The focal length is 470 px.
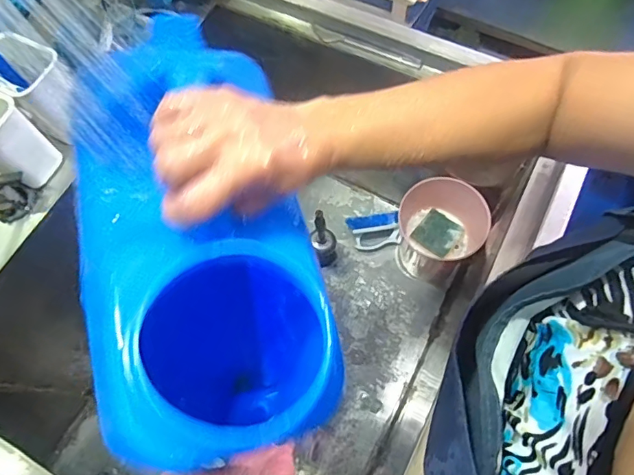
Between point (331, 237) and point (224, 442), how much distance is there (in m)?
0.654

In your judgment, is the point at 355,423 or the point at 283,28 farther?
the point at 355,423

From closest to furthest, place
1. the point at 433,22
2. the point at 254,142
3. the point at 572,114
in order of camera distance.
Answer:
the point at 254,142
the point at 572,114
the point at 433,22

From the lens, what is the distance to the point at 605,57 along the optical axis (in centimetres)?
31.4

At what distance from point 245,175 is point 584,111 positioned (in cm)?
23.4

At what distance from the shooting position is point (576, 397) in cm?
22.8

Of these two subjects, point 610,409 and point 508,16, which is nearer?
point 610,409

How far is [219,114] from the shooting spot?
28.0 cm

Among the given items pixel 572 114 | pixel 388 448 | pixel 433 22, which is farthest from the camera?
pixel 433 22

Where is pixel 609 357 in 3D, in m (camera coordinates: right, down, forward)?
(0.141, 0.058, 0.222)

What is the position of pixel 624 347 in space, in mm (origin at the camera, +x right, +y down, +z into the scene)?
(147, 53, 219)

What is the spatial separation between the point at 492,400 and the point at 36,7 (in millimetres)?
618

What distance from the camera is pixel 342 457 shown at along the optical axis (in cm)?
82.1

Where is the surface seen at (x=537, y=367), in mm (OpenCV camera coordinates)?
(125, 74, 262)

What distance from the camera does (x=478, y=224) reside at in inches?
34.18

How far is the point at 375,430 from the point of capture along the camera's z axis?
83.6cm

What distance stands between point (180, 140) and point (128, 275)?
0.100m

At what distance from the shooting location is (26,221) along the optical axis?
1.964 feet

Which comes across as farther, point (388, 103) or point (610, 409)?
point (388, 103)

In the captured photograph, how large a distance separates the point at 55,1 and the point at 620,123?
596 millimetres

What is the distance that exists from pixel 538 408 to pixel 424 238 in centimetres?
62.3

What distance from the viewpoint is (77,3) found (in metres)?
0.562

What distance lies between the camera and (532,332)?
0.933 feet
